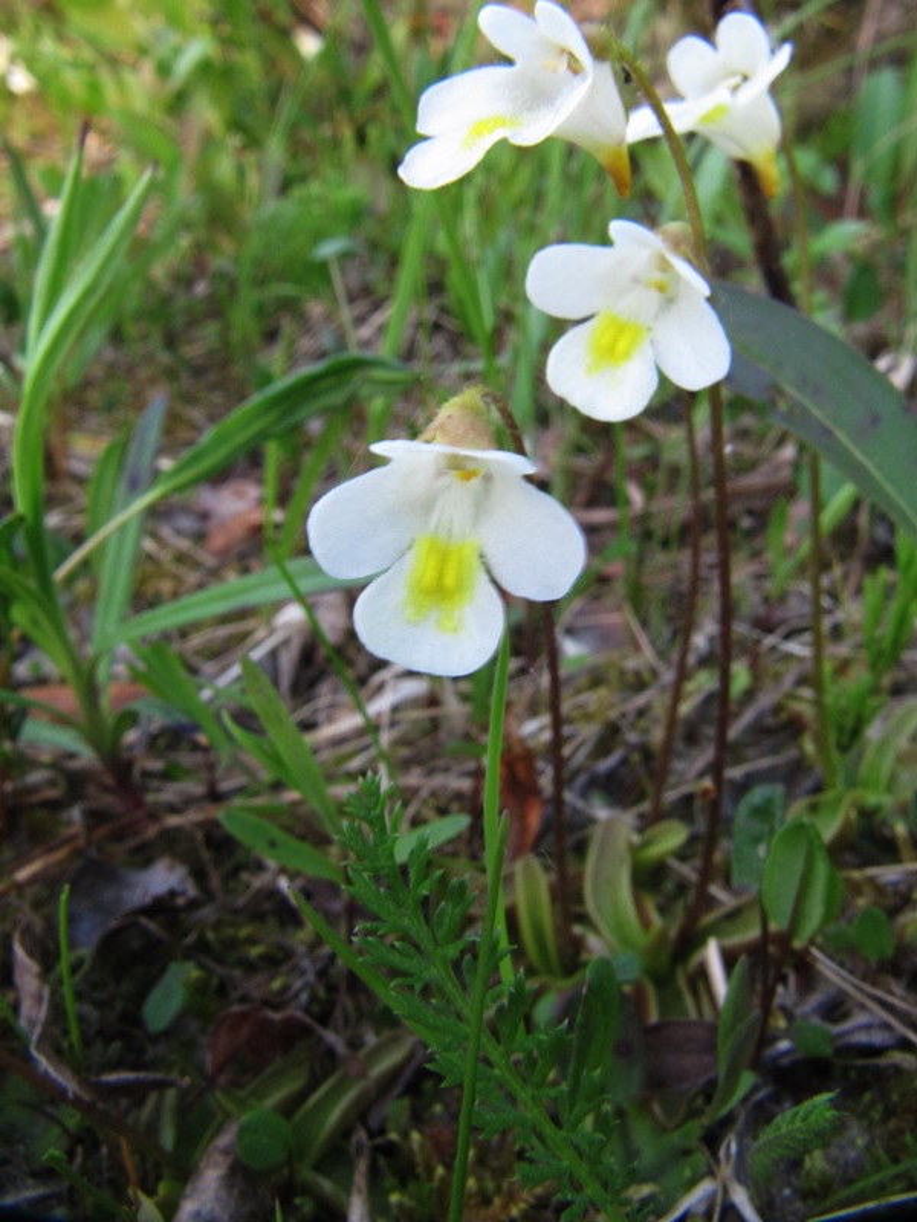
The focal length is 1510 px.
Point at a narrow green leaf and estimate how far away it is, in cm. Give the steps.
Position in the image: (61, 342)
Edge pixels: (19, 507), (147, 171)
Span in pixels = sqrt((147 - 19)^2 + (507 - 171)^2) = 360 px
Actual span: about 2.4 cm
Distance from the camera = focal length * actual span / span in pixels = 1510 * 2.4 / 360 = 10.1 cm
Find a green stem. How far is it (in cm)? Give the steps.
Position in the image: (720, 503)
Edge pixels: (628, 51), (683, 943)
Span in pixels = sqrt((683 - 628)^2 + (943 - 51)^2) = 894 px
Actual span: about 4.9 cm
Distance from the camera = focal length * actual span / span in pixels = 1510 * 4.9 / 894 = 8.3 cm
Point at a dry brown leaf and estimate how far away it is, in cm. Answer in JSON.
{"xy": [520, 792], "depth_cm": 9.6}
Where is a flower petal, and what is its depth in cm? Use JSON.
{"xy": [451, 451], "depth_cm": 7.0}
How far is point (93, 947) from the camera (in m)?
0.096
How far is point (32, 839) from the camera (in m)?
0.105
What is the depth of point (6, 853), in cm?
10.4
